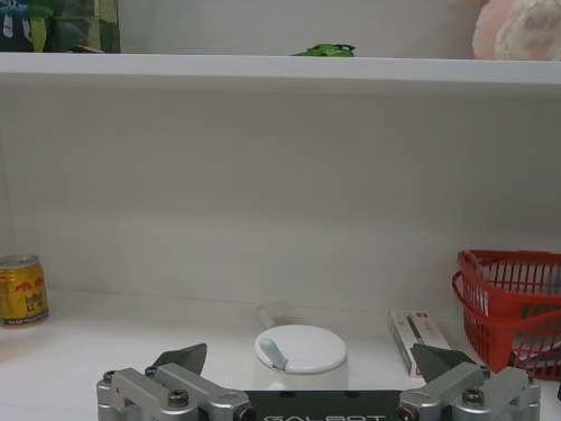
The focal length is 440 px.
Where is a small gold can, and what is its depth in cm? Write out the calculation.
Location: (18, 275)
Opposite edges: (14, 255), (24, 326)
Size in pixels = sqrt((24 - 14)^2 + (326 - 255)^2) = 72 px
Real size: about 10.1 cm
Depth = focal length * real size / size in pixels = 440 * 10.1 / 72 = 61.7 cm
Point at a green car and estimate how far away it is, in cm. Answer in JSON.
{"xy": [322, 48], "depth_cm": 46.6}
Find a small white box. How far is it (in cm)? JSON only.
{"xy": [412, 328], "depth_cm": 60.5}
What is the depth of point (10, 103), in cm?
67.7
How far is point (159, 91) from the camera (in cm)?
64.2
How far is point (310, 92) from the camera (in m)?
0.571
